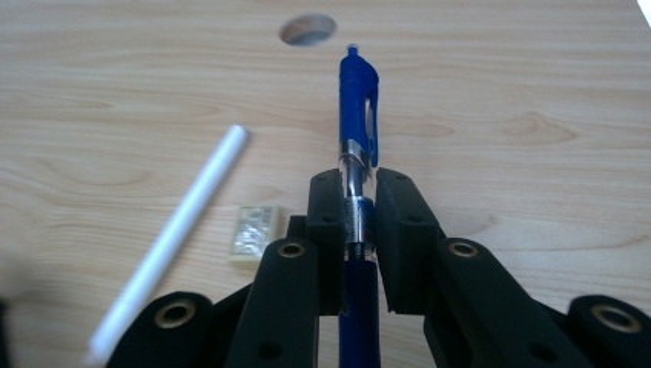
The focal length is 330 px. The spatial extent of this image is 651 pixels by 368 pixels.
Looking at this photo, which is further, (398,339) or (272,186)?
(272,186)

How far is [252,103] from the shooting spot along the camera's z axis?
245mm

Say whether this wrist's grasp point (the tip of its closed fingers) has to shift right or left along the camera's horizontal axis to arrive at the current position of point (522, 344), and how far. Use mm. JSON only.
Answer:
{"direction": "right", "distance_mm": 20}

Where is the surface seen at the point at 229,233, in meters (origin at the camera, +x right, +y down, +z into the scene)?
(-0.053, 0.028, 0.185)

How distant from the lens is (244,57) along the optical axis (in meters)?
0.279

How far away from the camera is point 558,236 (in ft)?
0.524

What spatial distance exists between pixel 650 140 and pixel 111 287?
0.303m

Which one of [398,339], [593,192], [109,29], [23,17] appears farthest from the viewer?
[23,17]

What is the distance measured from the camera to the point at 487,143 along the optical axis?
196 millimetres

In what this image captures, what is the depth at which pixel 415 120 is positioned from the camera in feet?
0.703

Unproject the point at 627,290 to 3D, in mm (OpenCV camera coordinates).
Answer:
(130, 46, 143)

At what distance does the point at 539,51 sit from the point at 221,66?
24.1 centimetres

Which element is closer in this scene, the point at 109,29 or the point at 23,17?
the point at 109,29

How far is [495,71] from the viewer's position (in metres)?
0.229

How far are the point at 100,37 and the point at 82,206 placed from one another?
21.5cm

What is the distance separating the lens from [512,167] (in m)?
0.185

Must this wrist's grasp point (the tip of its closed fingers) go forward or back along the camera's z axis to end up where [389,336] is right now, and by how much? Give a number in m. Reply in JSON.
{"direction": "forward", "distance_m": 0.033}

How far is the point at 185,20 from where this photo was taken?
0.329 m

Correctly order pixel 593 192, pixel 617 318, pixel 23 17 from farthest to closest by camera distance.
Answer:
pixel 23 17
pixel 593 192
pixel 617 318

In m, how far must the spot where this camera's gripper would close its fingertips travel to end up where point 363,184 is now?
0.007

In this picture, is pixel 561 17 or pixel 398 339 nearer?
pixel 398 339

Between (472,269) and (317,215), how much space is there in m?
0.036

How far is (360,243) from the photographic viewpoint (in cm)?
9.5

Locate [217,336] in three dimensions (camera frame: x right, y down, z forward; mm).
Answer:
(-20, 28, 61)

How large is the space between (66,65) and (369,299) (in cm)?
36.8

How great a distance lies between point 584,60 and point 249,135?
23.1 cm

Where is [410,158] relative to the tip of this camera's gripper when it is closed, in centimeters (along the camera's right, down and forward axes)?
(4.2, -2.1, 8.5)
